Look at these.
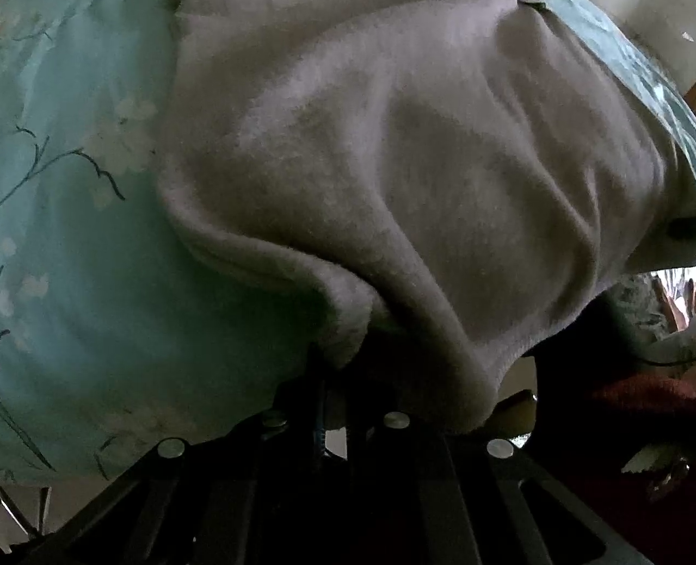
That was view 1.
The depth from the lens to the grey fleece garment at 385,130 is 14.4 centimeters.
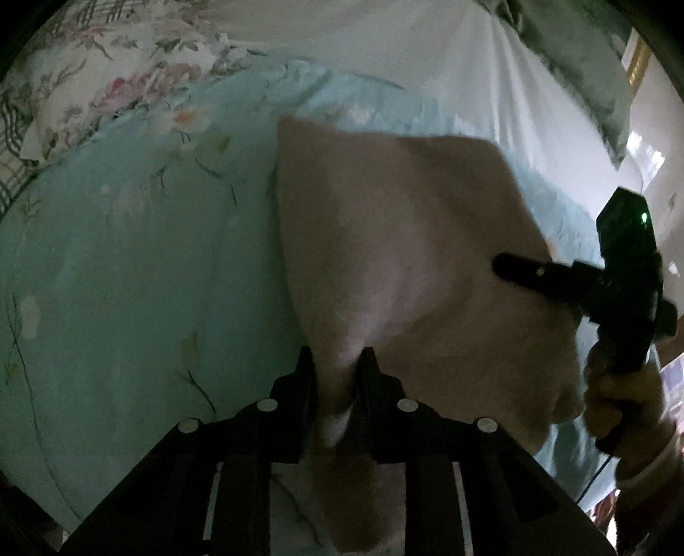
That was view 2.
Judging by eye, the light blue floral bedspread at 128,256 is 14.5 centimeters from the camera.
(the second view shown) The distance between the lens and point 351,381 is 11.0 centimeters.
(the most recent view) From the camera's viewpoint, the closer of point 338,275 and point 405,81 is point 338,275.
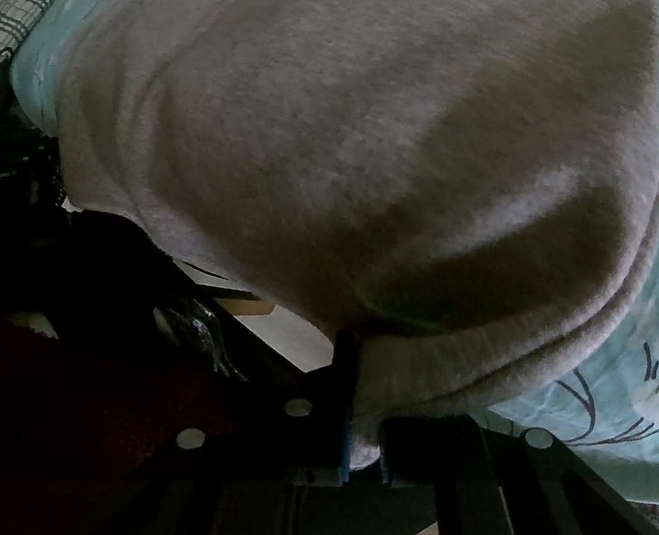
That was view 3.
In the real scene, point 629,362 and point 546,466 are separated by 10.3 centimeters, point to point.
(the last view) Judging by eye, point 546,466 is 5.7 centimeters from the camera.
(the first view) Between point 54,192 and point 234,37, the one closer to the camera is point 54,192.
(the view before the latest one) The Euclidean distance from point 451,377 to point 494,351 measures 3.6 centimeters.
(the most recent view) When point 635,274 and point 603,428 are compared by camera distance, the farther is point 603,428.
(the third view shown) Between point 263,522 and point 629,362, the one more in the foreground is point 263,522.
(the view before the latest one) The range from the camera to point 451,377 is 11.9 centimeters.
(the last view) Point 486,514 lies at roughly 4.9 centimeters from the camera.
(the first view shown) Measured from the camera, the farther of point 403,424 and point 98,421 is point 98,421.
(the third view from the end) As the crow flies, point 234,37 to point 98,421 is 21.4 centimeters.
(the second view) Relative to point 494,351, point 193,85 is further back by 15.4 centimeters.
